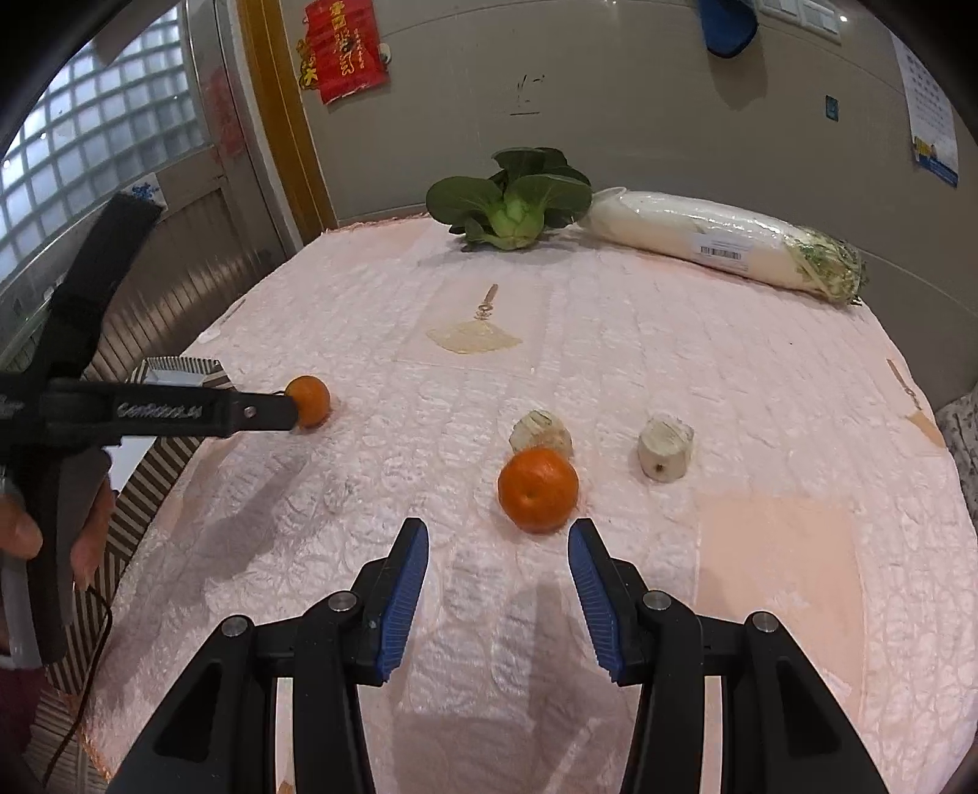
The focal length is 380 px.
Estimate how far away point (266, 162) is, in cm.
51.3
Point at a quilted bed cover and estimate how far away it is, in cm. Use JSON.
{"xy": [813, 456], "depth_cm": 15.8}
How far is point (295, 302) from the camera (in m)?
0.387
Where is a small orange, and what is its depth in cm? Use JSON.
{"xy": [538, 484], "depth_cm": 14.9}
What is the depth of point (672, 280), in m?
0.297
